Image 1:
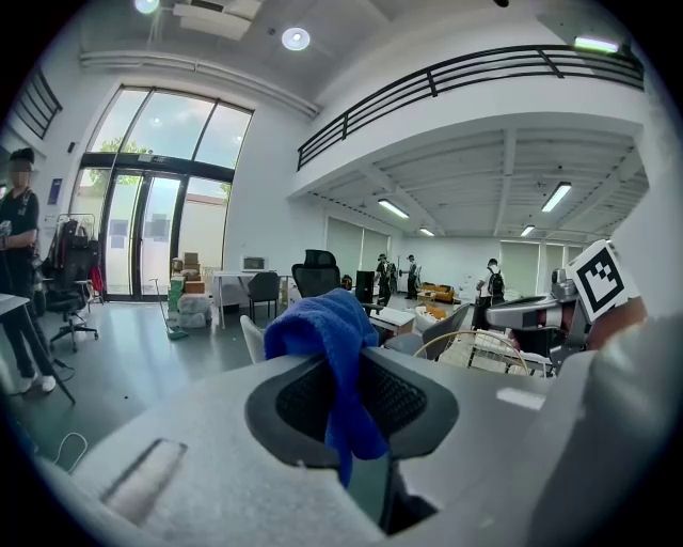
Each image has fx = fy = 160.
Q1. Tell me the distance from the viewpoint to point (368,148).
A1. 5.4ft

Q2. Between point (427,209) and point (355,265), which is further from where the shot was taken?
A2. point (355,265)

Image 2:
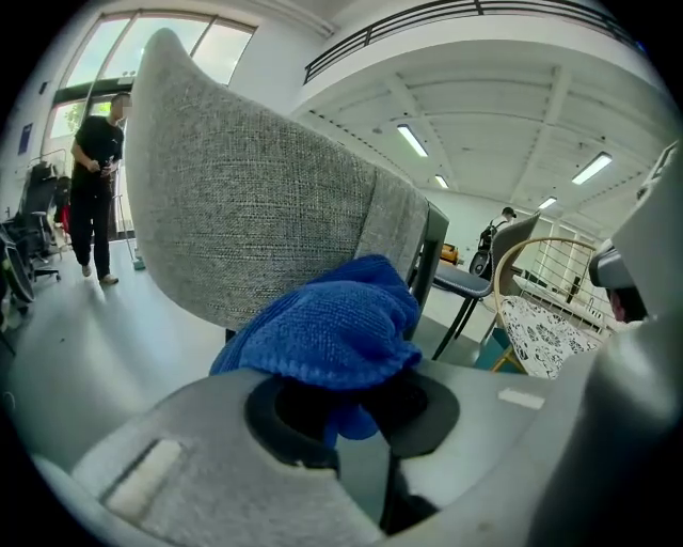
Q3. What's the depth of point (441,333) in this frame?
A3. 3.3ft

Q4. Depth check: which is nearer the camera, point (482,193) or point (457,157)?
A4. point (457,157)

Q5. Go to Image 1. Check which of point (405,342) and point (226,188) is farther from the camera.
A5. point (226,188)

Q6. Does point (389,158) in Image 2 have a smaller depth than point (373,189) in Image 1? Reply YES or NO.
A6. NO

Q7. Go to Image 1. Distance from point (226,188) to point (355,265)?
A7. 12.7ft

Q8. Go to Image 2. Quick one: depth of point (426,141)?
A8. 8.3ft

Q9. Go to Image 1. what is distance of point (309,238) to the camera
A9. 12.2ft

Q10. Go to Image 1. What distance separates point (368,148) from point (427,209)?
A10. 9.1ft

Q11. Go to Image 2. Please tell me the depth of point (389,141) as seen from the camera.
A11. 10.0ft

